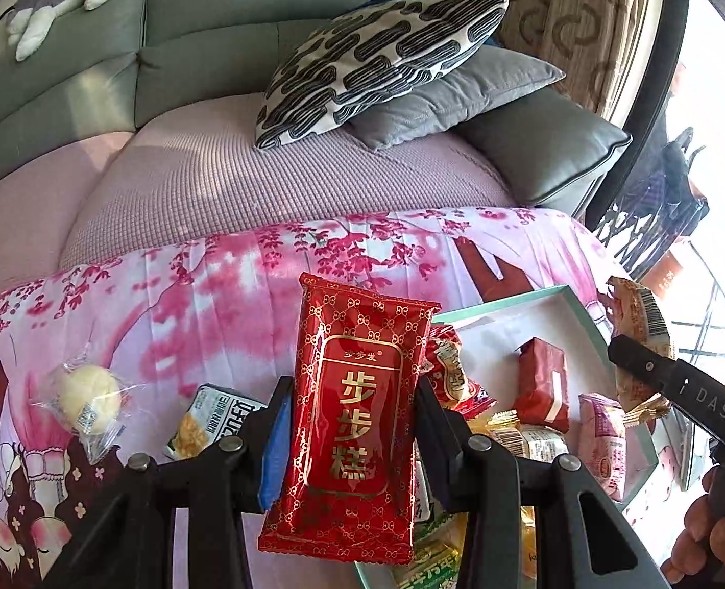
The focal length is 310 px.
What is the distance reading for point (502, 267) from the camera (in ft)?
1.093

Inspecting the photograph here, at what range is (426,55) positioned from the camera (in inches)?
12.71

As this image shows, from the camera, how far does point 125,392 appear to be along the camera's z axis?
0.634 feet

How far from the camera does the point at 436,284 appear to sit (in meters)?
0.302

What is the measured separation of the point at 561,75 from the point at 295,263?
571 mm

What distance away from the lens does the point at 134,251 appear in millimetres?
292

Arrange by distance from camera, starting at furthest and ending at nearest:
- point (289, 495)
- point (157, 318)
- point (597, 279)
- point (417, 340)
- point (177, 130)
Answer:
1. point (177, 130)
2. point (597, 279)
3. point (157, 318)
4. point (417, 340)
5. point (289, 495)

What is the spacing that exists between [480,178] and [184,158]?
464 mm

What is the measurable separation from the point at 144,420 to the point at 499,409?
28.4 cm

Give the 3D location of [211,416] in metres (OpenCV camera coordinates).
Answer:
(-0.098, 0.080, 0.177)

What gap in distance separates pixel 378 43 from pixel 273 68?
0.443 metres

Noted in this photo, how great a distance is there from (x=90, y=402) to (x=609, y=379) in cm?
45.9

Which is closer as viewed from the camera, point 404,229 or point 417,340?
point 417,340

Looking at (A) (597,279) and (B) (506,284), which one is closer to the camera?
(B) (506,284)

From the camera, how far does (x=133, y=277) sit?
26.0cm

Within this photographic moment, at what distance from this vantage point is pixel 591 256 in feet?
1.252

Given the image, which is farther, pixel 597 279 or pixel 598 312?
pixel 597 279

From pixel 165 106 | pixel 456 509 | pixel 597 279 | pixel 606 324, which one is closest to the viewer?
pixel 456 509

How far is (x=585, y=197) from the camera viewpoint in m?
0.512

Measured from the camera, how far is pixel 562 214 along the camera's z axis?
1.495ft

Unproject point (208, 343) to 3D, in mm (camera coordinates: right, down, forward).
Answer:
(-127, 40, 234)

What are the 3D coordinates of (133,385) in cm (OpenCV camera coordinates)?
(-18.8, 7.3, 19.9)

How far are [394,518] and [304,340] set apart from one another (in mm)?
76
